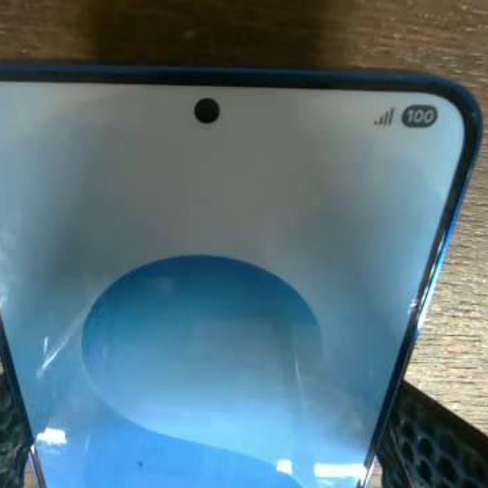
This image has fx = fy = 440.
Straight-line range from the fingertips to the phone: 4.8 centimetres.
